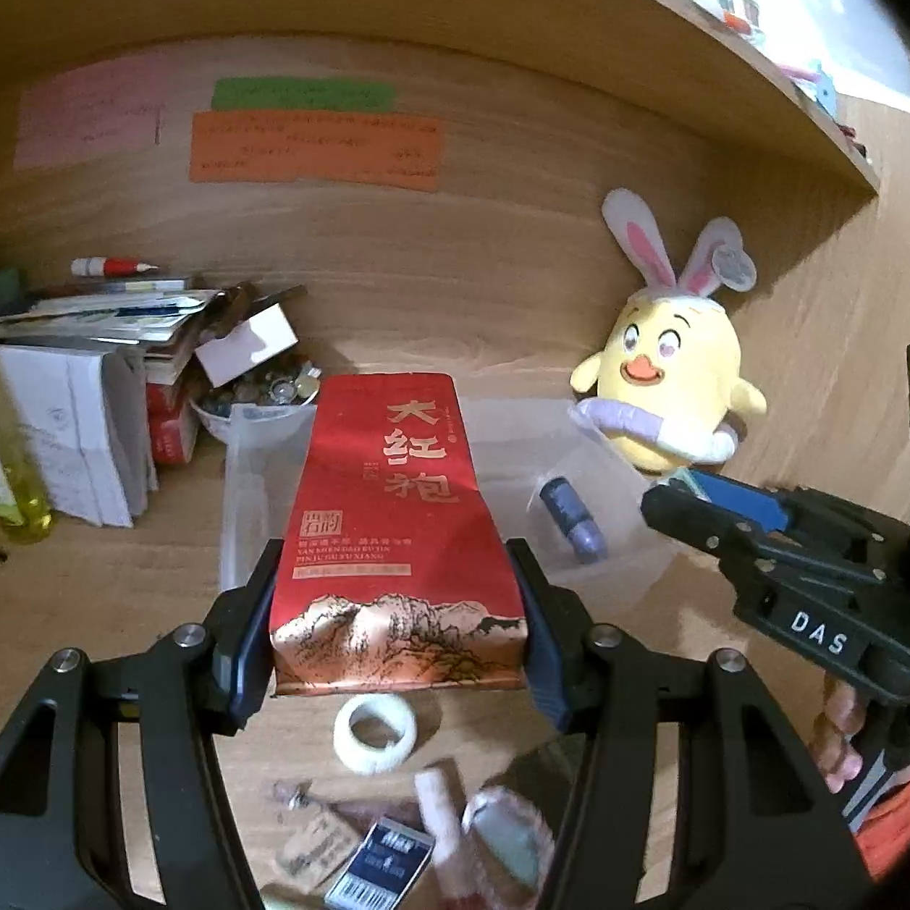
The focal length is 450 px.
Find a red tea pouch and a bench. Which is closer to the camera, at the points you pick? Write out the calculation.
Red tea pouch: at (396, 527), depth: about 11.2 cm
Bench: at (124, 592), depth: about 23.0 cm
Depths: 11.2 < 23.0
Closer to the camera: red tea pouch
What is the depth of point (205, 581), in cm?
25.0
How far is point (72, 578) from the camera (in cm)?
22.6
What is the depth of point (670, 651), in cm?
23.5
